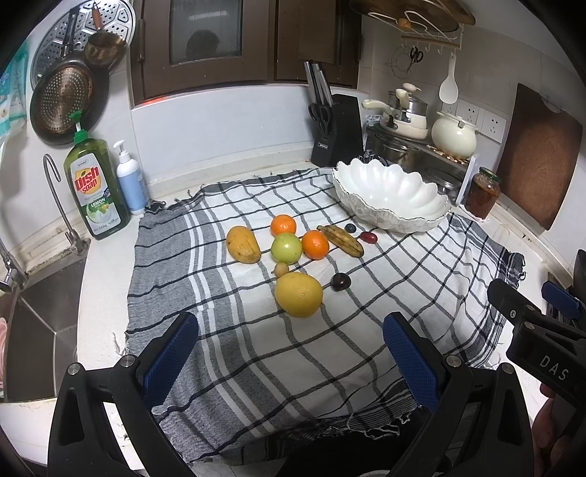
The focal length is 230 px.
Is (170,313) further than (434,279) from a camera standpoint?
No

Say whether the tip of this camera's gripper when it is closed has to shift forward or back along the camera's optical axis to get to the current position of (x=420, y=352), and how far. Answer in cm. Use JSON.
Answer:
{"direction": "back", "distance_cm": 6.0}

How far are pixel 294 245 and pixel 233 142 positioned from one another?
397 millimetres

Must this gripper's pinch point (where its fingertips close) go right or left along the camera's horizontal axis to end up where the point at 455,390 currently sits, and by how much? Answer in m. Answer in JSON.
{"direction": "right", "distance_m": 0.053}

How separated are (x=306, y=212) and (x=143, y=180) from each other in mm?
394

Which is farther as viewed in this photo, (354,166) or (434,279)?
(354,166)

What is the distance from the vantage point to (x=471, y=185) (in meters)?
0.496

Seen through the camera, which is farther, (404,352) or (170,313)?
(170,313)

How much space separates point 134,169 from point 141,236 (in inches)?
6.30

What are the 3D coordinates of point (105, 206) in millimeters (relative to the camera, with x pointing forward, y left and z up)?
(357, 397, 91)

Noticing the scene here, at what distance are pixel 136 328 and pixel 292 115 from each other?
650 millimetres

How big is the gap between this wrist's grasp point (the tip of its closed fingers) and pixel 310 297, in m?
0.136

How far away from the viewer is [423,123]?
563mm

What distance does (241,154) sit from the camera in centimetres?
58.7

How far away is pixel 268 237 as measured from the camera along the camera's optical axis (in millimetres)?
400

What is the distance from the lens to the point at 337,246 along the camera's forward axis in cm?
38.9

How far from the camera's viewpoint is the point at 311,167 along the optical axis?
2.154 ft

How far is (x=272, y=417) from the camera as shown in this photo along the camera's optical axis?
0.619 ft

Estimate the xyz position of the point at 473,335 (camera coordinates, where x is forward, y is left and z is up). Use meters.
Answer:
(0.247, -0.285, -0.135)

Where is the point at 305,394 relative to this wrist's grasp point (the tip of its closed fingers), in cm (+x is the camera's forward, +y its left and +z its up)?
(7.8, -1.7, -12.3)

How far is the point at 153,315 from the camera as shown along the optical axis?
0.882 feet

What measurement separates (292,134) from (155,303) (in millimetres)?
592

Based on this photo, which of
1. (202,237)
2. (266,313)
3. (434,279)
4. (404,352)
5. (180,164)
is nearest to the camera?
(404,352)

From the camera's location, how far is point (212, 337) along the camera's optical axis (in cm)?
25.6

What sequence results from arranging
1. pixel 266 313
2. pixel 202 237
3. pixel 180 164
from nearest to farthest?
1. pixel 266 313
2. pixel 202 237
3. pixel 180 164

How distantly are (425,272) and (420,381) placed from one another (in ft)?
1.119

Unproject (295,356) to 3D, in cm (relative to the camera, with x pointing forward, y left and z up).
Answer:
(24.4, -0.5, -12.6)
